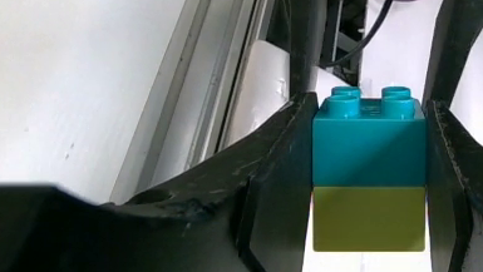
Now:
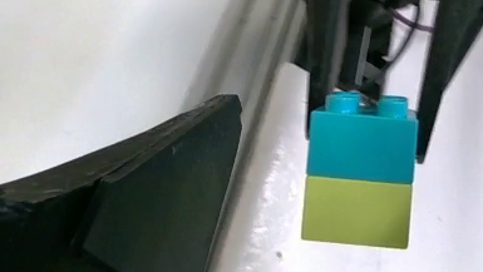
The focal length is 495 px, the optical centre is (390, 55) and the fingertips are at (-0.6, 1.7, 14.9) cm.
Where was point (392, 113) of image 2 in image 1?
[398, 113]
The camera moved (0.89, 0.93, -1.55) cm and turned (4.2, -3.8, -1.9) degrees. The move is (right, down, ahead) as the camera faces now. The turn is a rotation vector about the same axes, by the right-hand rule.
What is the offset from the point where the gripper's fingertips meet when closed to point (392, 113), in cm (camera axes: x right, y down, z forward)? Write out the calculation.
In image 1: (398, 113)
Lens distortion: small
Corrected for the turn = (398, 113) rotated by (-4.2, 3.8, 1.9) degrees = (429, 151)
Shift in y = 151 - 113 = 38 px
Pixels from centre = 151 - 55 = 96 px
Depth = (focal length · move down - pixels from centre · move ahead) / shift = (495 · 0.93 - 96 · (-1.55)) / 38 = (460.35 - (-148.8)) / 38 = 609.15 / 38 = 16.0 cm
Right of the camera = (x - centre x) · depth / focal length = (392 - 390) · 16.0 / 495 = 0.1 cm
Down from the camera = (y - centre y) · depth / focal length = (113 - 55) · 16.0 / 495 = 1.9 cm
Offset = (right, down, depth) - fingertips = (0.1, 1.9, 16.0) - (-0.6, 1.7, 14.9) = (0.7, 0.2, 1.1) cm
Between the fingers? maybe
